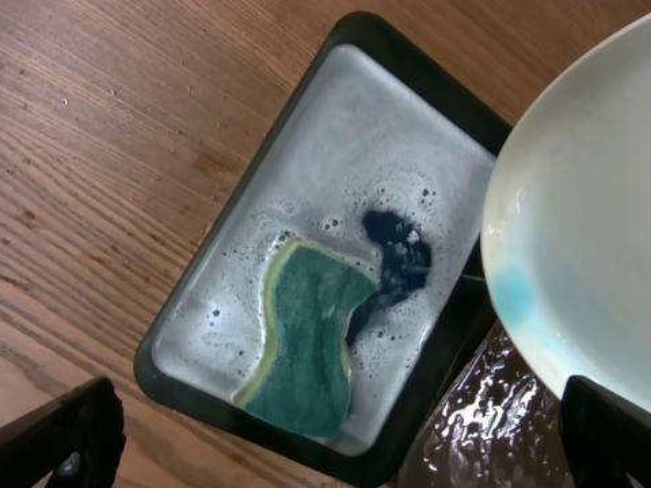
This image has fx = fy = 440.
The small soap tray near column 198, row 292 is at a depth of 28.8 centimeters.
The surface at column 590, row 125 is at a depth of 15.1 centimeters.
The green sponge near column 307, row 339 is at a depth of 29.2 centimeters.
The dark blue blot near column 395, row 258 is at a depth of 32.6 centimeters.
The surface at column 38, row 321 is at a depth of 26.4 centimeters.
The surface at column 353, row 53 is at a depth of 31.4 centimeters.
